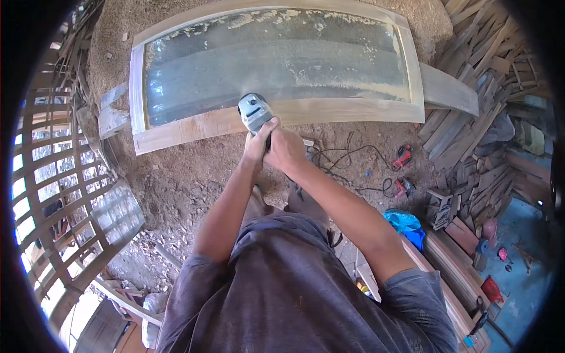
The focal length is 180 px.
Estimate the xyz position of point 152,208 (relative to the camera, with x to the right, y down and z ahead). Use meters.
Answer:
(-1.198, 0.220, 1.247)

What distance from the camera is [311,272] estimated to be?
0.882ft

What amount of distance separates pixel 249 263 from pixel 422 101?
80.1 centimetres

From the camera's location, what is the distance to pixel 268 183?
1.393 meters

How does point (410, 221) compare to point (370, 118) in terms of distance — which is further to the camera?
point (410, 221)

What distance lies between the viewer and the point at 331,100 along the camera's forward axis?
0.509m

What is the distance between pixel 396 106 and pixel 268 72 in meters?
0.461

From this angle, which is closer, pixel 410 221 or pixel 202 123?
pixel 202 123

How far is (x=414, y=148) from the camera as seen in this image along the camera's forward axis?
1493mm

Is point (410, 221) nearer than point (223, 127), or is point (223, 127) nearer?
point (223, 127)

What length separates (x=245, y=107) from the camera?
40.4cm

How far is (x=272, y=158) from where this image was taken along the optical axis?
1.346ft

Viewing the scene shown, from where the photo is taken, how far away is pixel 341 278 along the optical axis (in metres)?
0.276

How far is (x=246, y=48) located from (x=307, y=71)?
0.206 m

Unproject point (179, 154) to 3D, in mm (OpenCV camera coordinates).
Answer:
(-783, -203, 1113)

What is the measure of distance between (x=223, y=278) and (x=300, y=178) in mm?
252

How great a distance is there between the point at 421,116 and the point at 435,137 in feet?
4.376

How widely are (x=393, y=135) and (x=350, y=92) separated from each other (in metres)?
1.167

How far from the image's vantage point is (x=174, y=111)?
1.533 ft

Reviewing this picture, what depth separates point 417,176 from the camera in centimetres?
159.5

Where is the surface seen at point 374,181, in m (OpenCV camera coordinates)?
(0.765, -0.014, 1.500)
